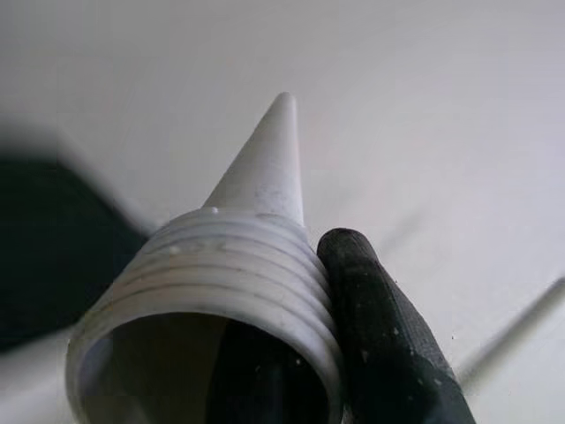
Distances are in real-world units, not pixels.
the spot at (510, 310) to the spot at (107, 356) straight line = 26.2 inches
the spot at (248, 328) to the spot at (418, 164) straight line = 22.3 inches
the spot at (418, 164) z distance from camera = 22.7 inches
